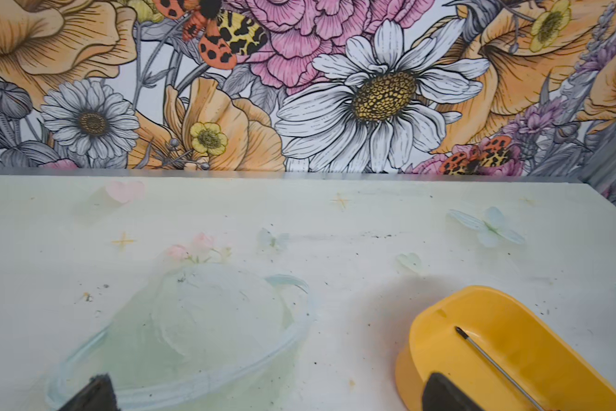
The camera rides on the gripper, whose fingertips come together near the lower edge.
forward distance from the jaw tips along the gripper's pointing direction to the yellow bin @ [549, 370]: 15.7 cm
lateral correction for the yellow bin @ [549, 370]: right
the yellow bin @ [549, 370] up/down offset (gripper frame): 18.9 cm down
